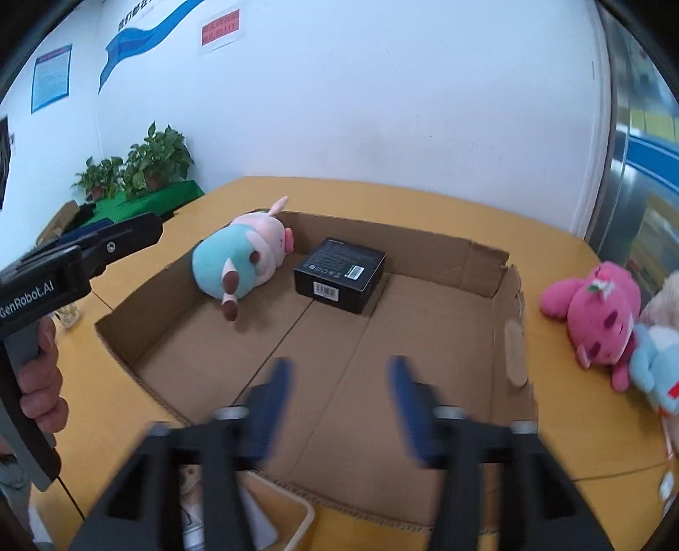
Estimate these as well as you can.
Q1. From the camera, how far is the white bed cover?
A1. no white bed cover visible

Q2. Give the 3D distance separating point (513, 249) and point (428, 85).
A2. 52.8 cm

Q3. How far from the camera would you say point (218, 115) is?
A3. 81.9 cm

